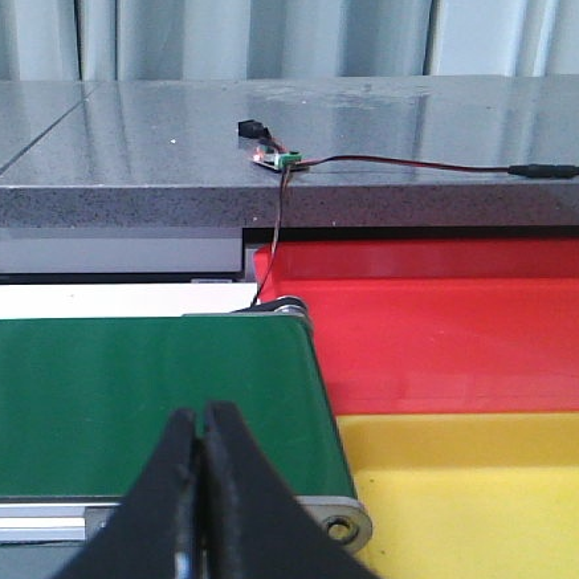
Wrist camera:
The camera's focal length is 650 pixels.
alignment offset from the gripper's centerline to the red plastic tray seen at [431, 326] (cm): right 18.1; down 14.8
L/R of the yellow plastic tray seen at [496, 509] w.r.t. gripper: right
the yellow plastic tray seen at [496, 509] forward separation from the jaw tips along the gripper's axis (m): 0.184
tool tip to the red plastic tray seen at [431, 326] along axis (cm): 37.9
